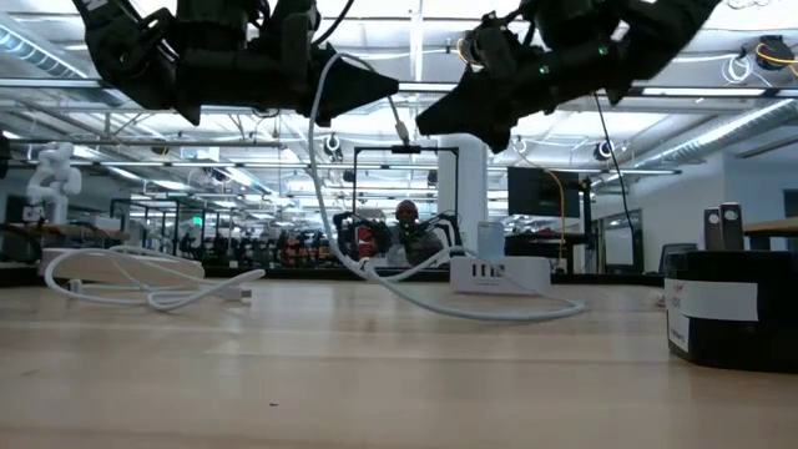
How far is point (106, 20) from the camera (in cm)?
38.2
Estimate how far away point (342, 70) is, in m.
0.400
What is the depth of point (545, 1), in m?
0.419
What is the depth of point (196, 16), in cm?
38.9
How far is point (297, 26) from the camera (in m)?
0.321
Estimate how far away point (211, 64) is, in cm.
38.3
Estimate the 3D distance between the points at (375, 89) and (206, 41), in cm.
18.0
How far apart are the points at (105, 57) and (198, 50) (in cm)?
7.8
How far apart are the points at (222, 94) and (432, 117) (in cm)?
20.9
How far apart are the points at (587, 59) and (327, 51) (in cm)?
25.3
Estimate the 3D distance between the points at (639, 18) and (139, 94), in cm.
48.4
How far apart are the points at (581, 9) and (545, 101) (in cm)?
9.4
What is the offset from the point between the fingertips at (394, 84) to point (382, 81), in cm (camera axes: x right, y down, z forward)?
-1.2, 0.1, -0.9
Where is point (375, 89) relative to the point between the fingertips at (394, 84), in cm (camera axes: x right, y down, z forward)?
-1.9, 0.9, -1.0
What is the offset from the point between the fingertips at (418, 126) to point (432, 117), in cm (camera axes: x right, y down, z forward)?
1.3, -0.4, -2.2
